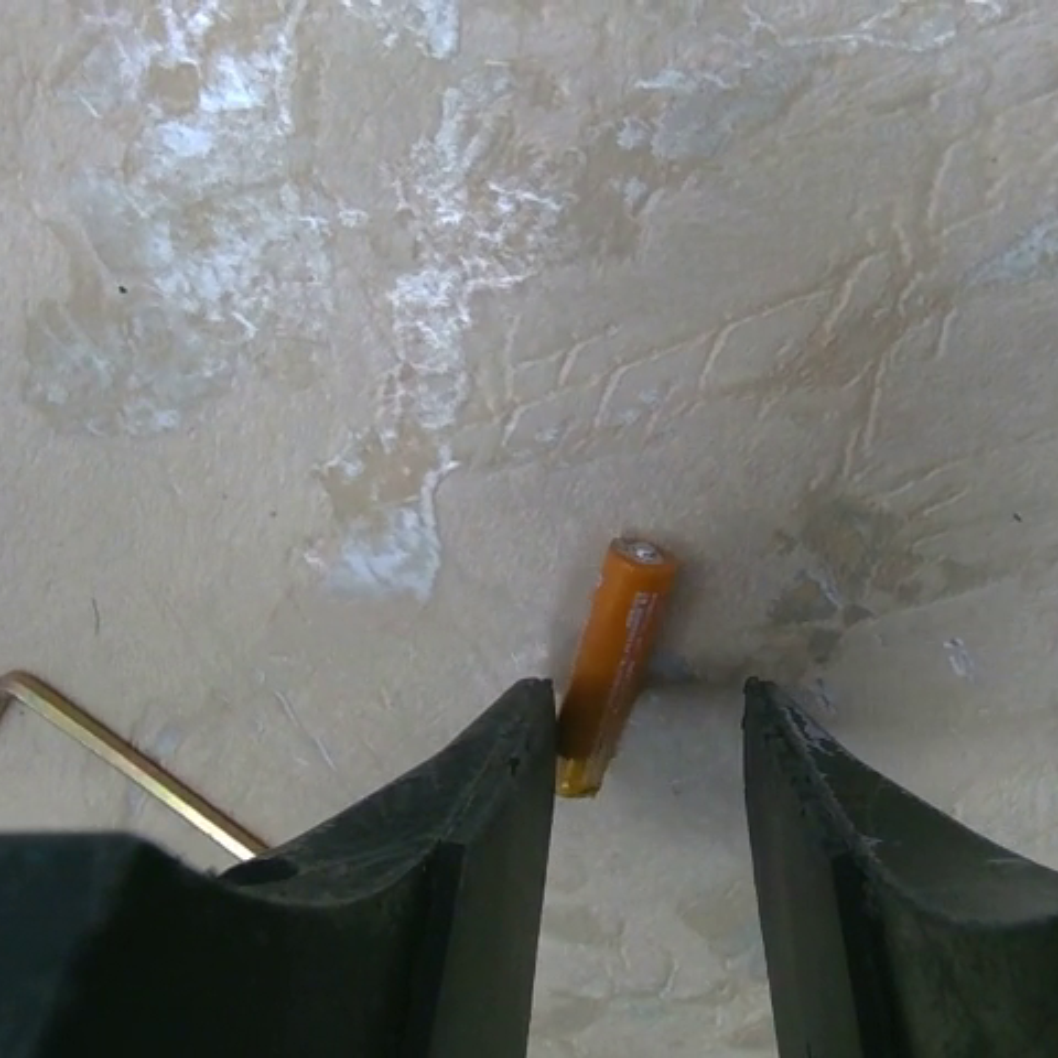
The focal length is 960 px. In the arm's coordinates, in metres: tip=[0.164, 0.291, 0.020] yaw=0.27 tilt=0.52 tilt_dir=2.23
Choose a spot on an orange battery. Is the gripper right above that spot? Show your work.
Orange battery: at (640, 567)
Spot straight below the gripper: (658, 692)
Error right in the image ≈ -0.002 m
Error up in the image ≈ 0.024 m
Image right, in the arm's axes = (cos(yaw), sin(yaw)) = (cos(0.27), sin(0.27)) = (0.964, 0.267)
Image up, in the arm's axes = (-sin(yaw), cos(yaw)) = (-0.267, 0.964)
Move = error right × image right + error up × image up = -0.002 × (0.964, 0.267) + 0.024 × (-0.267, 0.964) = (-0.008, 0.023) m
New position = tip + move = (0.164, 0.291) + (-0.008, 0.023) = (0.156, 0.314) m
Length of the move = √((-0.008)² + 0.023²) = 0.024 m
Lined up (within 0.02 m)? 0.024 ≥ 0.02, so no
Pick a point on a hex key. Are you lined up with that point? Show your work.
Hex key: at (23, 688)
Spot straight below the gripper: (658, 692)
Error right in the image ≈ -0.118 m
Error up in the image ≈ -0.009 m
Image right, in the arm's axes = (cos(yaw), sin(yaw)) = (cos(0.27), sin(0.27)) = (0.964, 0.267)
Image up, in the arm's axes = (-sin(yaw), cos(yaw)) = (-0.267, 0.964)
Move = error right × image right + error up × image up = -0.118 × (0.964, 0.267) + (-0.009) × (-0.267, 0.964) = (-0.111, -0.040) m
New position = tip + move = (0.164, 0.291) + (-0.111, -0.040) = (0.053, 0.251) m
Length of the move = √((-0.111)² + (-0.040)²) = 0.118 m
Lined up (within 0.02 m)? 0.118 ≥ 0.02, so no
